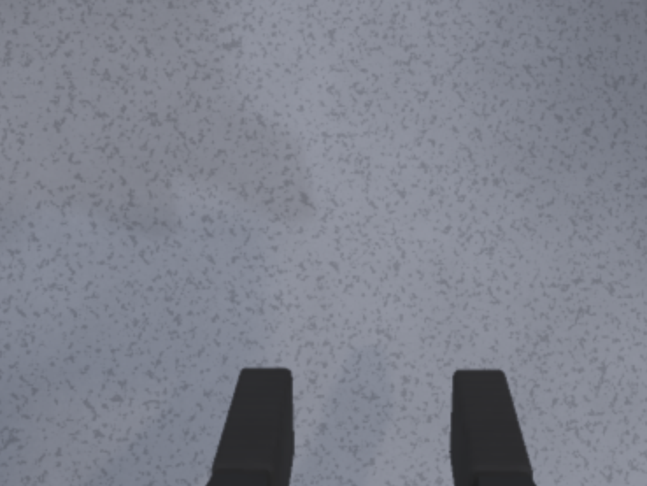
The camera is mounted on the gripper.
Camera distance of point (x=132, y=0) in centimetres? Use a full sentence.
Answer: From the viewpoint of this photo, point (x=132, y=0) is 19.1 cm away.
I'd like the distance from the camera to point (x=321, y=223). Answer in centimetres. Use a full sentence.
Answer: Point (x=321, y=223) sits 19.2 cm from the camera.
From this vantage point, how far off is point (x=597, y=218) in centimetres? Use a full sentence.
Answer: Point (x=597, y=218) lies at roughly 20.1 cm from the camera.
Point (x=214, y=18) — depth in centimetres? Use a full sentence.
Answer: In camera coordinates, point (x=214, y=18) has a depth of 19.3 cm.
